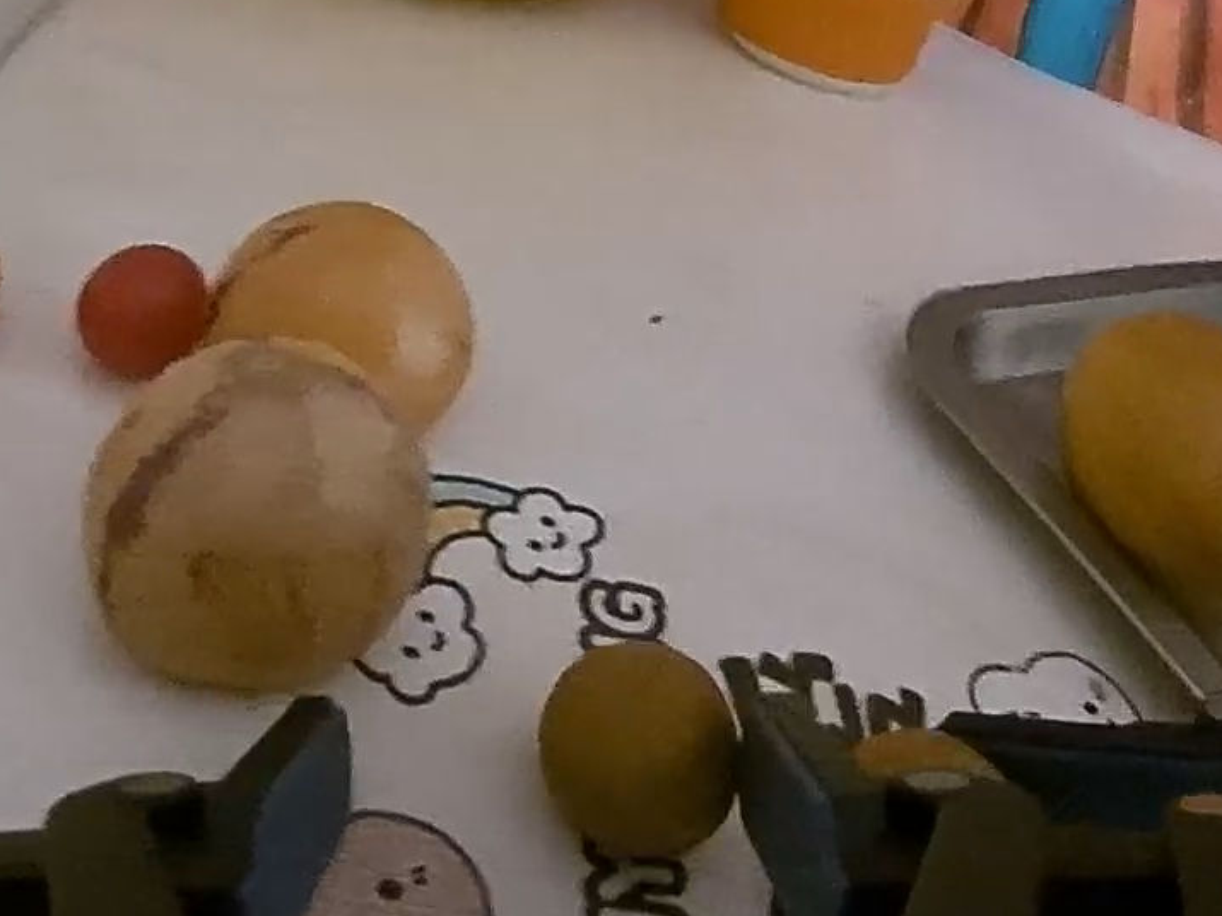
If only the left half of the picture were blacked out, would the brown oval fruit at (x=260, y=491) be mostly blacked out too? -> yes
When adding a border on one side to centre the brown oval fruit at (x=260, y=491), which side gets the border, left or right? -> left
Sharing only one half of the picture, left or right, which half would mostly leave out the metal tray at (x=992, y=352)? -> left
